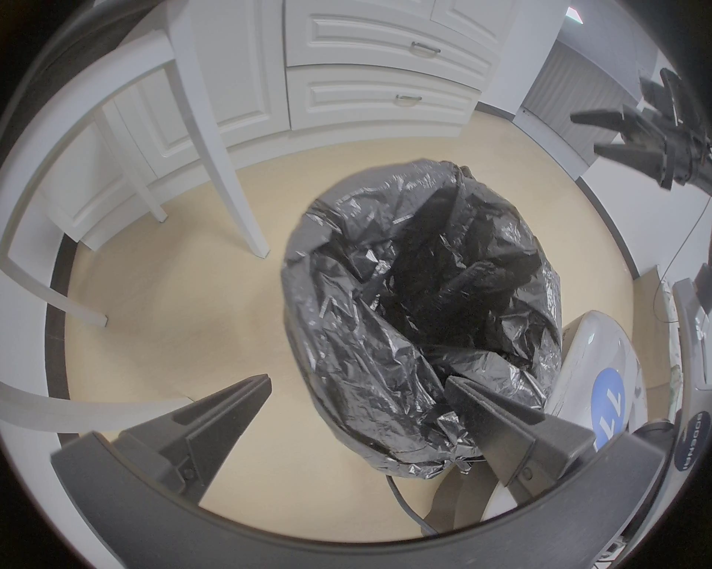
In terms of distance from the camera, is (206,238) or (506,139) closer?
(206,238)

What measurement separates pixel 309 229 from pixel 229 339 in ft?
1.010

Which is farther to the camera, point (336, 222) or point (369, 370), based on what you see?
point (336, 222)

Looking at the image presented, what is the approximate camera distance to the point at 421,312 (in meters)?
0.243

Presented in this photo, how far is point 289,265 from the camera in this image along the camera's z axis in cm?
9.5

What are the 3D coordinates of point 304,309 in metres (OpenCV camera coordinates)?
(-0.025, 0.012, 0.094)

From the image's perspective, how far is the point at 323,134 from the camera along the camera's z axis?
0.511m

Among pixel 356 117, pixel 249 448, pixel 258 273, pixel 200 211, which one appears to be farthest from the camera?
pixel 356 117

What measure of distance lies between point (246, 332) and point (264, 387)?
0.278 metres

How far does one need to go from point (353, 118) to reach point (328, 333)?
0.677m

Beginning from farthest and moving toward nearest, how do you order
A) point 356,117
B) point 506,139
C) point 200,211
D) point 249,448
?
point 506,139 > point 356,117 > point 200,211 > point 249,448

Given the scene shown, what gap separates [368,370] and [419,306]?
17.1cm

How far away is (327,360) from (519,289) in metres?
0.159

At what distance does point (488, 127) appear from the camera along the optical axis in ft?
3.176

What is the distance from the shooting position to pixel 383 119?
1.739ft

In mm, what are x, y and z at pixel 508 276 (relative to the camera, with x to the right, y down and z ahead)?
(144, -9, 151)

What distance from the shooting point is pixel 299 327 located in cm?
9.1

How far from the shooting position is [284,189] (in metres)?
0.457

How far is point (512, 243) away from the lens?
14.2cm

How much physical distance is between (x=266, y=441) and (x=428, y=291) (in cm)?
34.8

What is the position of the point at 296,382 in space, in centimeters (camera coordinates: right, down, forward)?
(-9.9, 16.2, 29.3)

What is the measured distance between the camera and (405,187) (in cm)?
14.2
